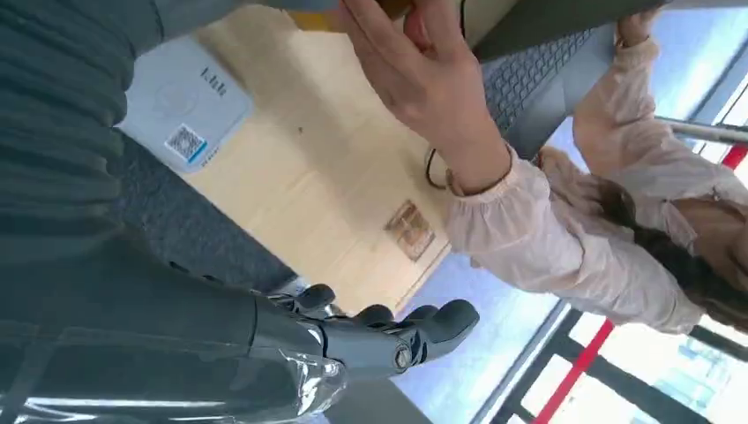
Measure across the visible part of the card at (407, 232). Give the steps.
Real size ≈ 5.5 cm
Endpoints: (396, 243), (425, 218)
Apparent size = √((425 − 396)² + (243 − 218)²) = 38 px
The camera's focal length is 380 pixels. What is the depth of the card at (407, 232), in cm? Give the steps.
Distance from the camera = focal length × real size ÷ apparent size = 380 × 5.5 ÷ 38 = 55.0 cm
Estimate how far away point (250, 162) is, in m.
0.349
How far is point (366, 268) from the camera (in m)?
0.496
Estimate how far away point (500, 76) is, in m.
0.496
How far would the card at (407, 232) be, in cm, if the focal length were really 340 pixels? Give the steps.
Distance from the camera = focal length × real size ÷ apparent size = 340 × 5.5 ÷ 38 = 49.2 cm
